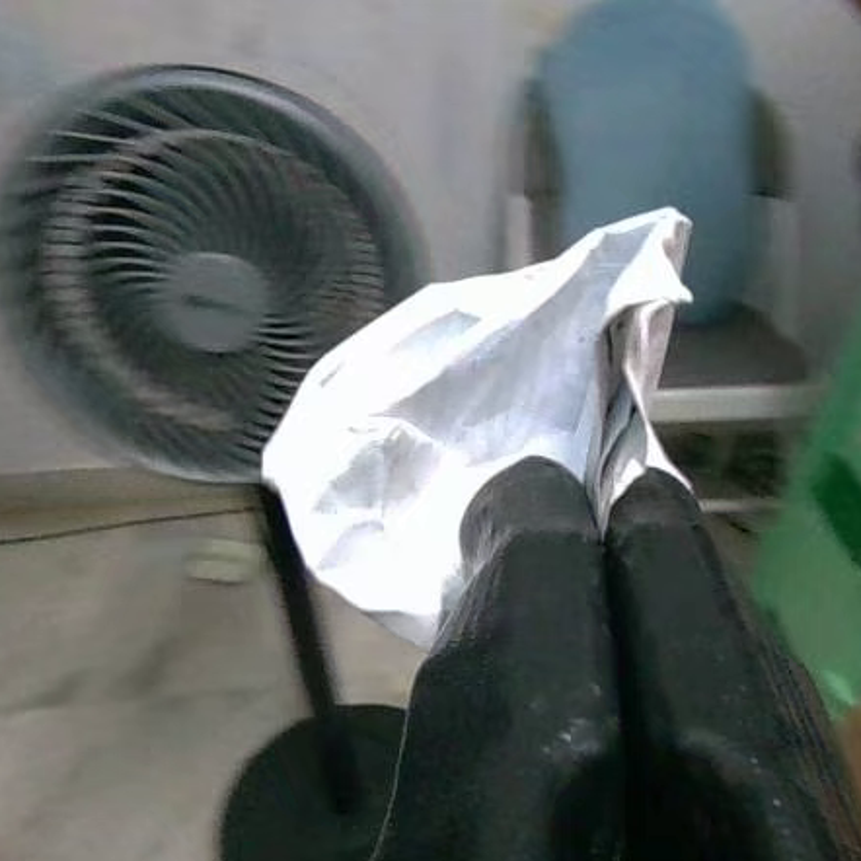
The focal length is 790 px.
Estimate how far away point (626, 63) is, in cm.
104.0
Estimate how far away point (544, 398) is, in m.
0.115
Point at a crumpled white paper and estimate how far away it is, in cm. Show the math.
Pixel: (487, 400)
Endpoints: (301, 551), (687, 292)
Span in the image = √((687 − 301)² + (551 − 292)²) = 465 px
True span ≈ 6.7 cm
Distance = focal length × true span ÷ span in the image = 790 × 6.7 ÷ 465 = 11.4 cm
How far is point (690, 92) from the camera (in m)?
1.047
